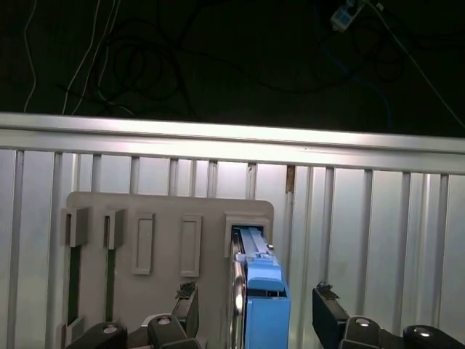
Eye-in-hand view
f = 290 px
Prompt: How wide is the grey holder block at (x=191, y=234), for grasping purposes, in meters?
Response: 0.019 m

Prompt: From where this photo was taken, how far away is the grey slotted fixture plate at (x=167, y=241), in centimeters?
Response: 28.2 cm

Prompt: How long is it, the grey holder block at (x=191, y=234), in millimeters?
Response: 59 mm

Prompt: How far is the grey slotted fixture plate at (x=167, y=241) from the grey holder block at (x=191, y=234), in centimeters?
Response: 2.7 cm

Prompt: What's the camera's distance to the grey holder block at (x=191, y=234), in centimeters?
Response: 27.6 cm

